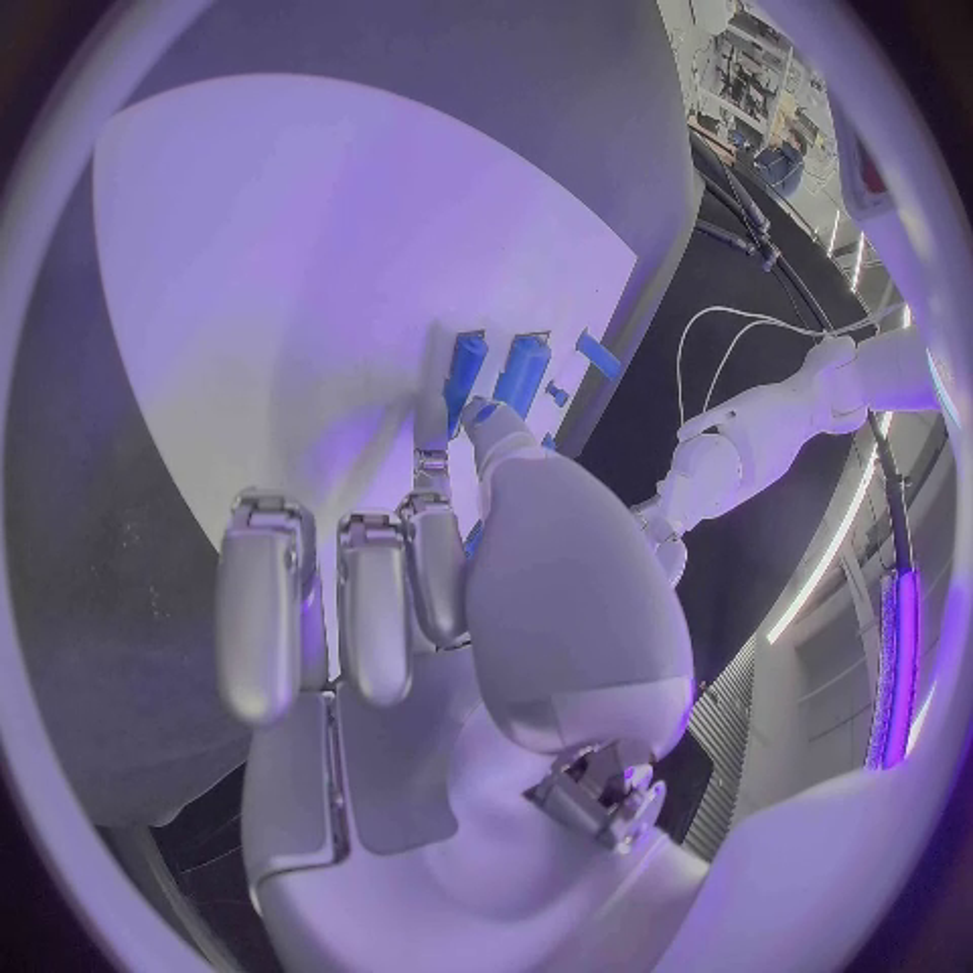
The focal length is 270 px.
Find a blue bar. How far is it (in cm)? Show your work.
Location: (517, 384)
Endpoints: (504, 367), (540, 381)
Apparent size = sqrt((540 - 504)^2 + (381 - 367)^2) = 39 px
Physical size: about 2.1 cm
Distance from the camera = focal length * physical size / apparent size = 270 * 2.1 / 39 = 14.5 cm
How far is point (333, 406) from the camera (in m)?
0.095
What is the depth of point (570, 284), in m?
0.171
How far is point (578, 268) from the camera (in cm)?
16.6
